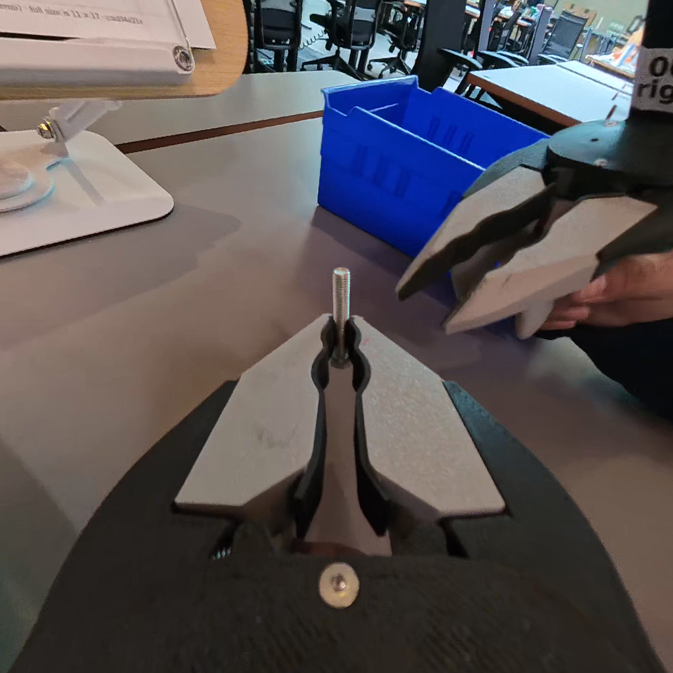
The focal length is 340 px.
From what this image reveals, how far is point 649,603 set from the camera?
176 millimetres

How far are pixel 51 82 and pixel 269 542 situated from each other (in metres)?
0.237

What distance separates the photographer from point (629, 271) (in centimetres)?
17.3

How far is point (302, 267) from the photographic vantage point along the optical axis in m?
0.298

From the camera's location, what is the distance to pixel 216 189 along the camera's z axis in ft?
1.140

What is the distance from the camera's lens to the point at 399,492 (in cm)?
6.6

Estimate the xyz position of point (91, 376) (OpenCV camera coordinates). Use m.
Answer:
(-0.136, 0.023, 0.191)

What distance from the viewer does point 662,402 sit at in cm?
25.8

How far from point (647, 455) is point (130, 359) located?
0.367 m

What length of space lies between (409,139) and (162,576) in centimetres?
31.4

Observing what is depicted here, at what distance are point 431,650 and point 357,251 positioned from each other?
1.040ft

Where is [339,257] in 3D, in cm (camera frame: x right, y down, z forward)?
(0.4, -7.4, 32.1)

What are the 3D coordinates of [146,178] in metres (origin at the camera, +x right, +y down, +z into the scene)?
(-0.176, -0.147, 0.324)

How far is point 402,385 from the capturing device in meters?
0.093

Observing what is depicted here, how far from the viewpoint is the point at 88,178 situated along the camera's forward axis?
0.992 feet

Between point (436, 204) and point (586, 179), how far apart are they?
0.145 metres

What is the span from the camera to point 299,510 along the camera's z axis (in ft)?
0.236

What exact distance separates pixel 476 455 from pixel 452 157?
26.8cm
